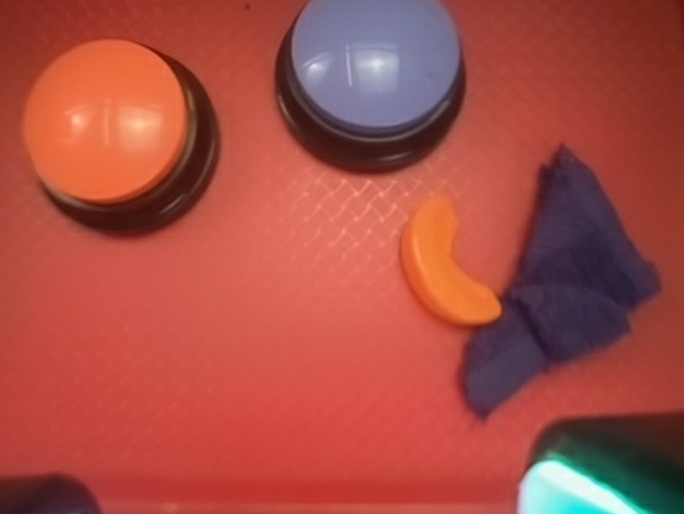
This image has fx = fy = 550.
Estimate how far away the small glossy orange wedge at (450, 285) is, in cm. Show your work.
Actual size ≈ 5.5 cm
Edge pixels: (415, 213), (471, 327)
Apparent size = sqrt((471 - 415)^2 + (327 - 213)^2) = 127 px
Distance from the camera = focal length * actual size / apparent size = 550 * 5.5 / 127 = 23.8 cm
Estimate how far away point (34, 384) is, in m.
0.251
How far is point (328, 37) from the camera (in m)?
0.225
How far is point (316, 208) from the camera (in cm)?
25.5
